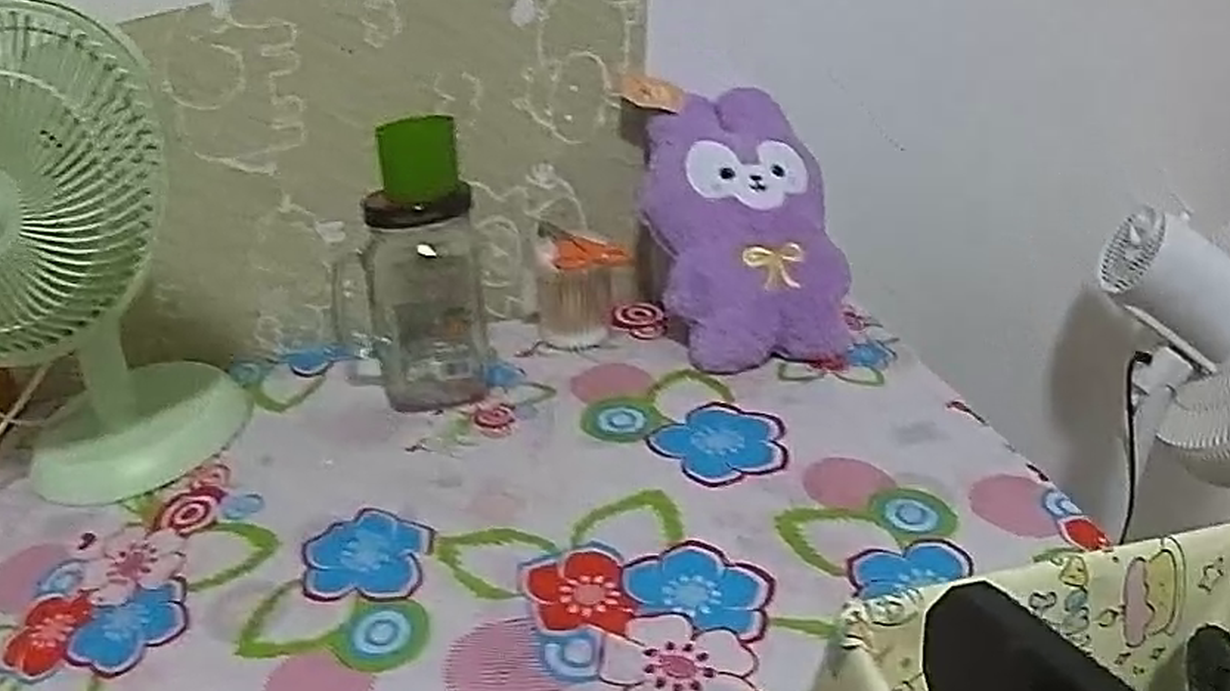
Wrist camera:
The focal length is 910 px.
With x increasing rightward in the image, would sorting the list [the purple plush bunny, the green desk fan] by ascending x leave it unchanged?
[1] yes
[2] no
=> 2
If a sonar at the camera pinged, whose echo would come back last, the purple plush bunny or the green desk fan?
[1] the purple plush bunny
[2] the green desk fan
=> 1
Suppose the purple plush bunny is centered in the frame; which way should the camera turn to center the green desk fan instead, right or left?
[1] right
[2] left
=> 2
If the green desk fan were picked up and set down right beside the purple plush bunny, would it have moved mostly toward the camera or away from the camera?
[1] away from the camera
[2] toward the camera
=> 1
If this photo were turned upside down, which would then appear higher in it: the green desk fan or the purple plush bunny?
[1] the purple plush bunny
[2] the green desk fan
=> 1
